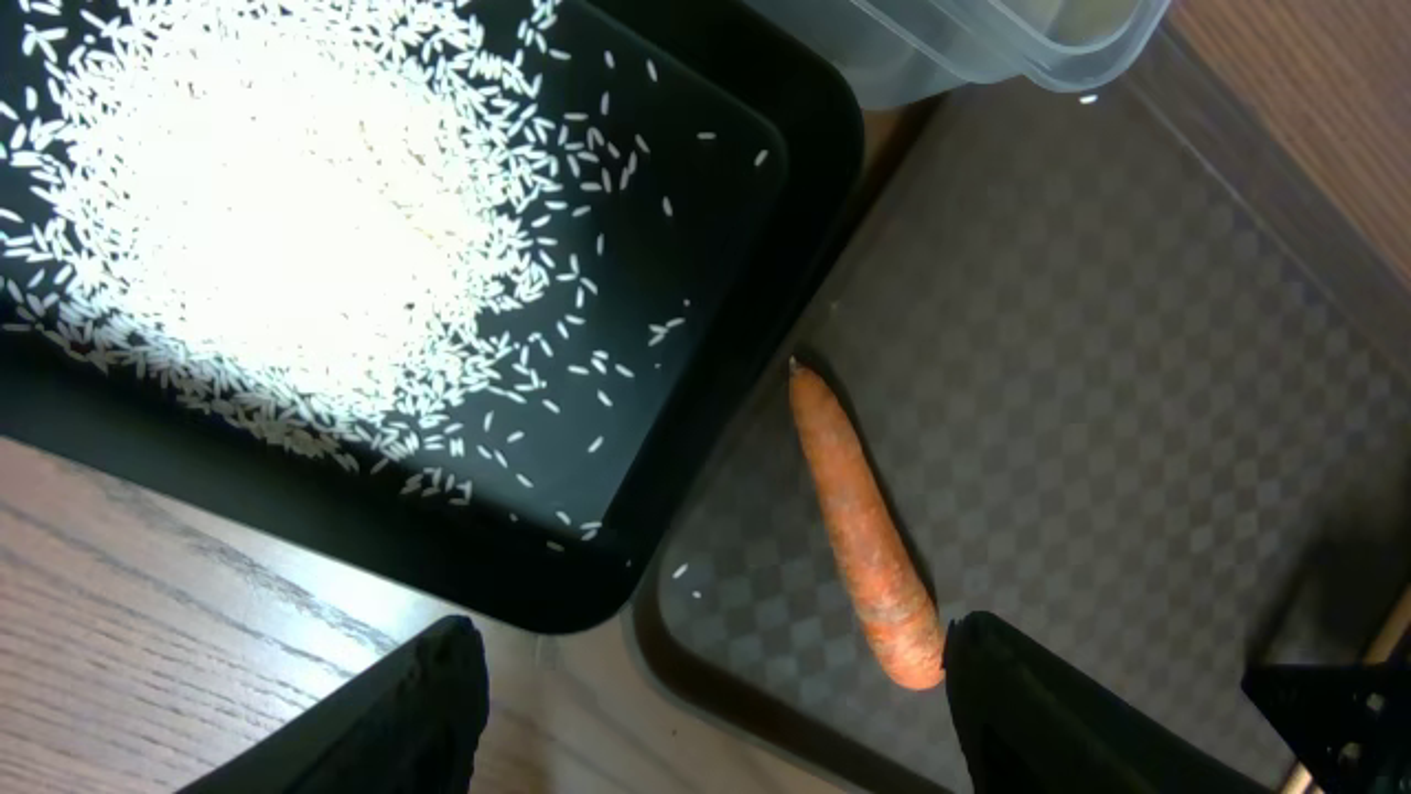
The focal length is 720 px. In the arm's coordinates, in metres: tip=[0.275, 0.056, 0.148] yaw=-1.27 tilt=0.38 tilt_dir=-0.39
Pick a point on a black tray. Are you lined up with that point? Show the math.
Black tray: pixel (472, 559)
Spot straight below the gripper: (594, 423)
Offset right in the image ≈ -0.041 m
Offset up in the image ≈ -0.040 m
Image right, in the arm's axes = (cos(yaw), sin(yaw)) = (cos(-1.27), sin(-1.27)) = (0.296, -0.955)
Image up, in the arm's axes = (-sin(yaw), cos(yaw)) = (0.955, 0.296)
Move = offset right × image right + offset up × image up = -0.041 × (0.296, -0.955) + (-0.040) × (0.955, 0.296) = (-0.050, 0.027) m
Goal = tip + move = (0.275, 0.056) + (-0.050, 0.027) = (0.225, 0.083) m
Length of the move = √((-0.050)² + 0.027²) = 0.057 m
Lined up (within 0.02 m)? 0.057 ≥ 0.02, so no
